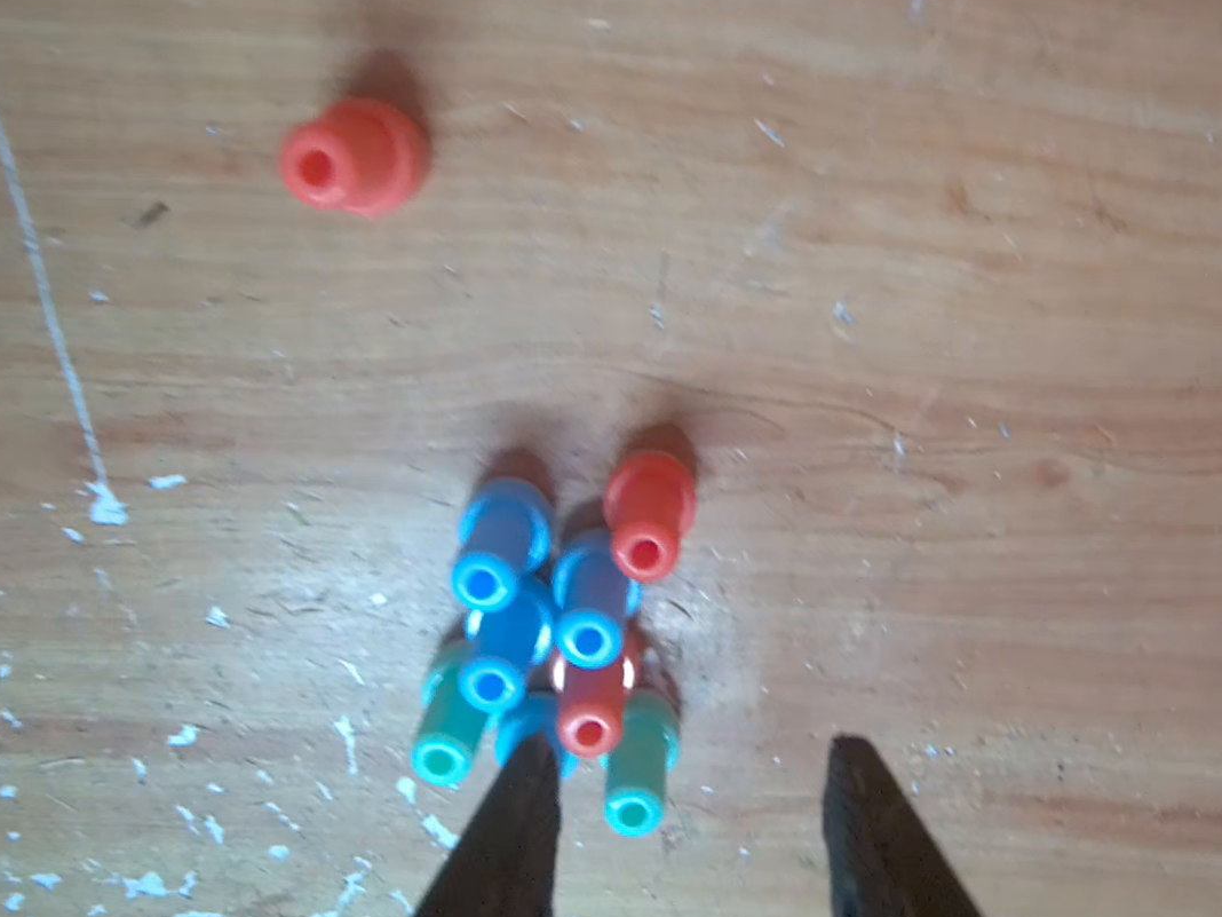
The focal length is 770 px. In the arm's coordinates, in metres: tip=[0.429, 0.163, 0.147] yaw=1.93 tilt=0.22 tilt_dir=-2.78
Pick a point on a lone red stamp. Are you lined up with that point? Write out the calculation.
Lone red stamp: at (356, 156)
Going straight down, the gripper lands at: (701, 420)
Gap right in the picture ~ -0.077 m
Gap up in the picture ~ 0.069 m
Picture right, in the arm's axes = (cos(yaw), sin(yaw)) = (cos(1.93), sin(1.93)) = (-0.352, 0.936)
Picture up, in the arm's axes = (-sin(yaw), cos(yaw)) = (-0.936, -0.352)
Move = gap right * picture right + gap up * picture up = -0.077 * (-0.352, 0.936) + 0.069 * (-0.936, -0.352) = (-0.037, -0.096) m
New position = tip + move = (0.429, 0.163) + (-0.037, -0.096) = (0.392, 0.067) m
Length of the move = sqrt((-0.037)**2 + (-0.096)**2) = 0.103 m
Lined up (within 0.02 m)? 0.103 >= 0.02, so no
